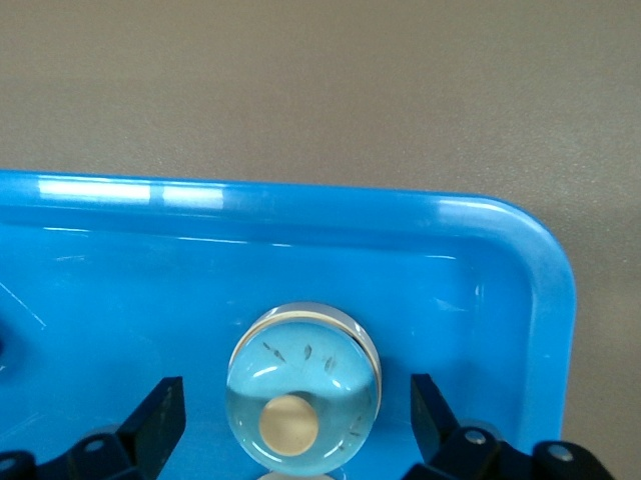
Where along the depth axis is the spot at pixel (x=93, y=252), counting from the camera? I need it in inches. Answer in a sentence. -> The estimated depth of the spot at pixel (x=93, y=252) from the camera is 6.9 in.
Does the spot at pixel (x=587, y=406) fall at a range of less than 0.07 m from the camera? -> No.
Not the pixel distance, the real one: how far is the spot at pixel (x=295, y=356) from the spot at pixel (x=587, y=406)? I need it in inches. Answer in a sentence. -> Between the spot at pixel (x=295, y=356) and the spot at pixel (x=587, y=406), the distance is 4.9 in.
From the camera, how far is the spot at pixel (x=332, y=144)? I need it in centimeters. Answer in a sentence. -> The estimated depth of the spot at pixel (x=332, y=144) from the camera is 16.2 cm.
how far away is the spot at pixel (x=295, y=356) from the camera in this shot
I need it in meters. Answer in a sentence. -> The distance from the camera to the spot at pixel (x=295, y=356) is 0.132 m.
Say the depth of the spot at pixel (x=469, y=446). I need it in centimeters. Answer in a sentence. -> Seen from the camera, the spot at pixel (x=469, y=446) lies at a depth of 10.0 cm.
